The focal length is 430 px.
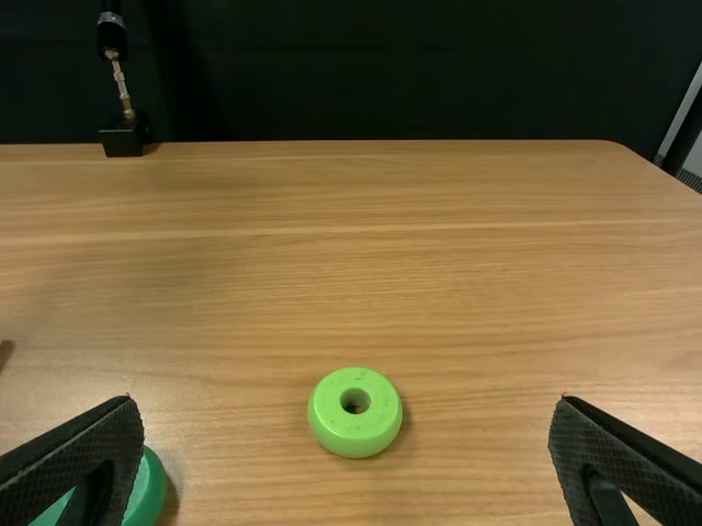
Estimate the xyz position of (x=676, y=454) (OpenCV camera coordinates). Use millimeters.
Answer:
(52, 29, 65)

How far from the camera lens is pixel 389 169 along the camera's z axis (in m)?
0.533

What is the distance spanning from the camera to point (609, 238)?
0.418 meters

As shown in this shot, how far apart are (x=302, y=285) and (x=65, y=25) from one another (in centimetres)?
57.8

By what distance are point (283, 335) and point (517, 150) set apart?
45.7cm

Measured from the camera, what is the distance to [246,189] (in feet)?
1.577

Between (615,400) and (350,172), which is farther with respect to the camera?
(350,172)

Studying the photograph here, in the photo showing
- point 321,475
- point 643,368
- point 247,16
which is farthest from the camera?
point 247,16

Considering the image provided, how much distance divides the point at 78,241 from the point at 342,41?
0.479 meters

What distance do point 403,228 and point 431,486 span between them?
253mm

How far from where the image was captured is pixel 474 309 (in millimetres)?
332

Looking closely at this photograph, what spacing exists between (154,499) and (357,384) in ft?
0.382

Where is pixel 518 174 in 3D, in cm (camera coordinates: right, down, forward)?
(21.8, -11.3, 53.0)

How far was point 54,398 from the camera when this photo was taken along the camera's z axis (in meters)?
0.259

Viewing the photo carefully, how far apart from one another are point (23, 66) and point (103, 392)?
62.7cm

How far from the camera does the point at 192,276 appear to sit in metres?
0.356

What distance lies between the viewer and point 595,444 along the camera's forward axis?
77 mm

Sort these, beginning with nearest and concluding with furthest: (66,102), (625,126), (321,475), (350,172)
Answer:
(321,475)
(350,172)
(66,102)
(625,126)

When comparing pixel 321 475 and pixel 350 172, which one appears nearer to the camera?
pixel 321 475

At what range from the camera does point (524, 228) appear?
43.0cm

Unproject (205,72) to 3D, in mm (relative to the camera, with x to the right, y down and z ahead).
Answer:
(-216, -301, 661)

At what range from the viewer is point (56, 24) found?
1.991 ft
